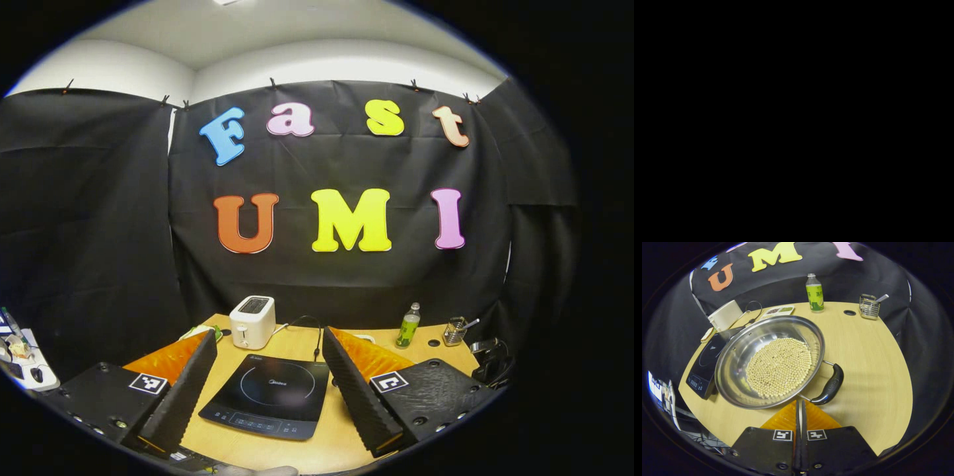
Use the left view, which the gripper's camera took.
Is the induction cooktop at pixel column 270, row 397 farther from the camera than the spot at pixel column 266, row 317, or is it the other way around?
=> The spot at pixel column 266, row 317.
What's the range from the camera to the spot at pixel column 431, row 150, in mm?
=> About 806 mm.
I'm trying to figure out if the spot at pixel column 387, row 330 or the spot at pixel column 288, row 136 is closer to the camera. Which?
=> The spot at pixel column 387, row 330.
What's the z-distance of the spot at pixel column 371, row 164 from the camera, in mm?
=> About 853 mm.
